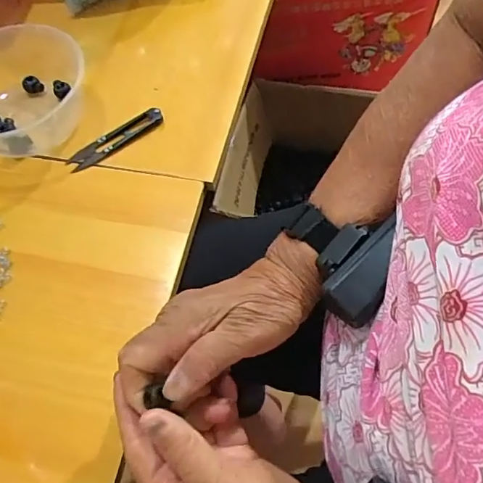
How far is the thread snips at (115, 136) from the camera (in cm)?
46.5
